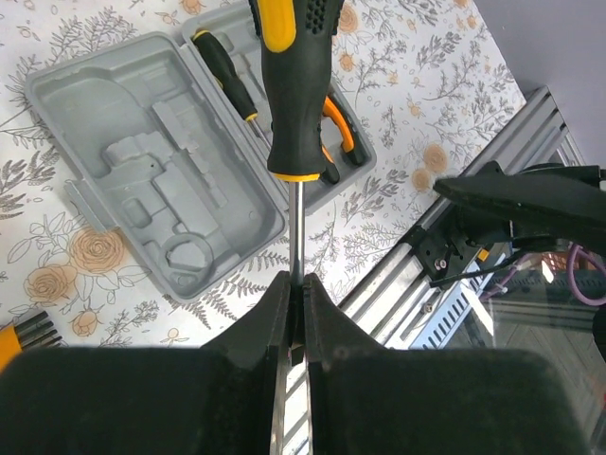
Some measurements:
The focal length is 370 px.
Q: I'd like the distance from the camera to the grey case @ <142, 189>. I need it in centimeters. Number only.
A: 29.6
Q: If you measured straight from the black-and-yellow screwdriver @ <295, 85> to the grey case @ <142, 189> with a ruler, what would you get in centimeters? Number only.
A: 23.8
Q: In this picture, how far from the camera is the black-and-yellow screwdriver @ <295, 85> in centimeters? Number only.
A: 9.5
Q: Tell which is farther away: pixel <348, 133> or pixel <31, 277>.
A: pixel <348, 133>
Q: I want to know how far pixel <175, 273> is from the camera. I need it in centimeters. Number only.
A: 30.1
